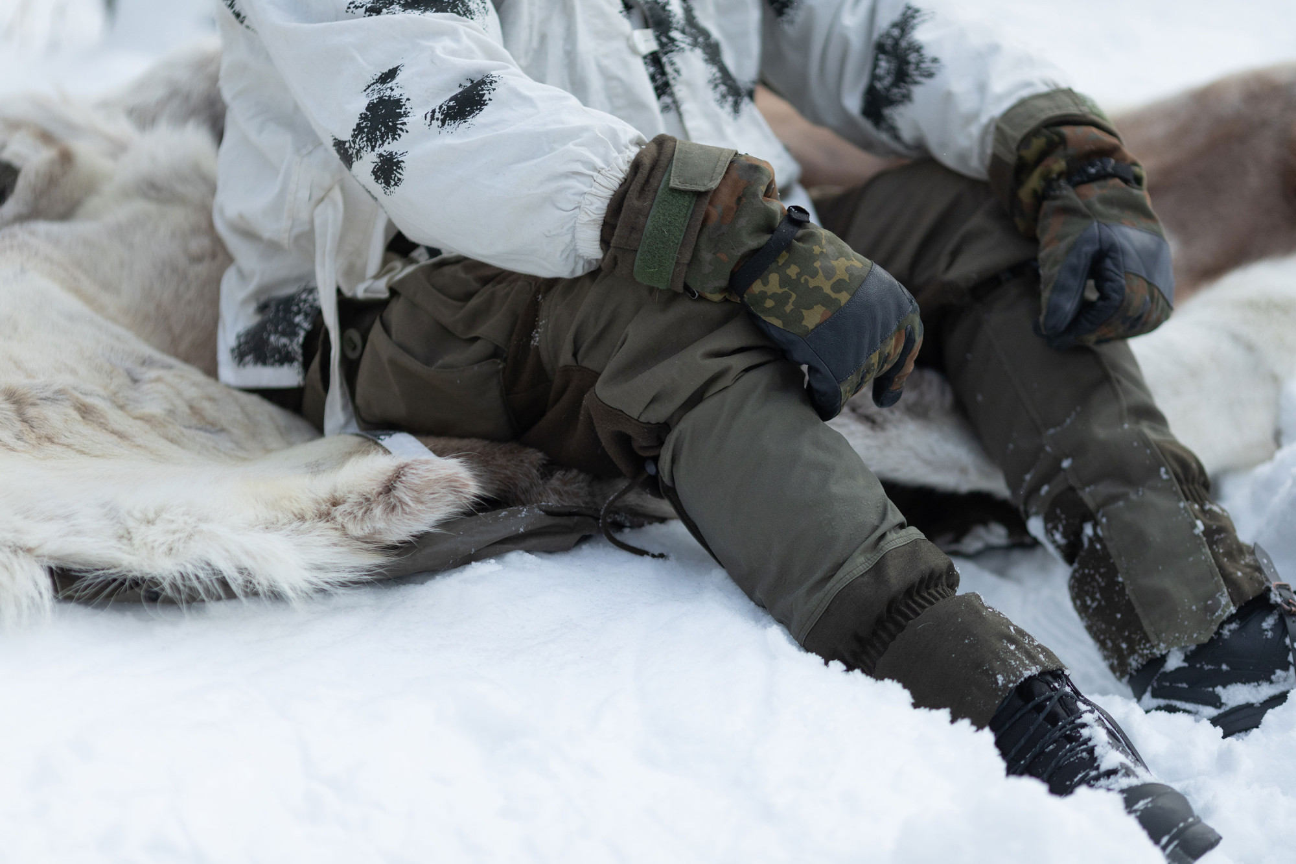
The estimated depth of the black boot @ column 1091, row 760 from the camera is 71 centimeters.
